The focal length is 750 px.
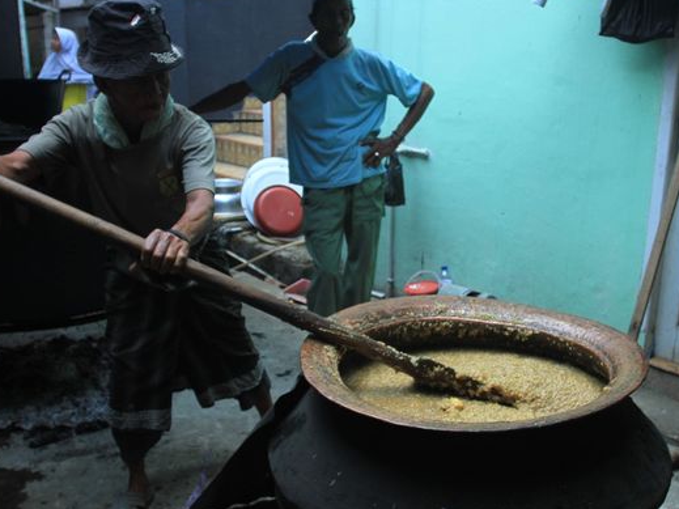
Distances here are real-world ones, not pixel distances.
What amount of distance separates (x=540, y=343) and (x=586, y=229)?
92.2 inches

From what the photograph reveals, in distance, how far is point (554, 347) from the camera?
7.57 feet

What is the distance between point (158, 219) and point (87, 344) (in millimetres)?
2020

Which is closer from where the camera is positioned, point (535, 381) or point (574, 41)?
point (535, 381)

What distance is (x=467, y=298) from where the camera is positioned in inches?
98.8

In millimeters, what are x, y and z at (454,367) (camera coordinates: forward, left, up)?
(2311, -357, -348)

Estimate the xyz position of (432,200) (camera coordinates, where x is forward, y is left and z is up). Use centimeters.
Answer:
(538, -67, 39)

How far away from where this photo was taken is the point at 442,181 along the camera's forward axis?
5280 mm

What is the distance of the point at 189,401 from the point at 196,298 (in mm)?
1257

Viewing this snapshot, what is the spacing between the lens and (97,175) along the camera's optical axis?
2.95 metres

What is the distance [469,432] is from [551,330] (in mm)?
787

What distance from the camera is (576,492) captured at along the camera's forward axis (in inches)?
67.0

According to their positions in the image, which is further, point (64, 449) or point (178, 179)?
point (64, 449)

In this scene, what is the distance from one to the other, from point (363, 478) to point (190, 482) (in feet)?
6.06

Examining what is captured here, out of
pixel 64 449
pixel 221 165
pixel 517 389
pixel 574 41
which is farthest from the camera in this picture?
pixel 221 165

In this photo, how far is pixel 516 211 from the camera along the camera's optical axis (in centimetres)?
483

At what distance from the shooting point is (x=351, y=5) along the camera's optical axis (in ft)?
13.9

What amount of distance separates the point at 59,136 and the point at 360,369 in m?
1.48

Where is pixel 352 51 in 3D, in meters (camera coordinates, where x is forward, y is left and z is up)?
(4.35, -0.08, 1.18)

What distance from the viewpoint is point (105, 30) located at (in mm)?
2639

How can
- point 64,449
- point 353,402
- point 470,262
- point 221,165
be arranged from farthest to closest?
point 221,165 > point 470,262 > point 64,449 > point 353,402

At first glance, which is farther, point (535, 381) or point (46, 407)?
point (46, 407)

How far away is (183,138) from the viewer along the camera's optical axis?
2.92m
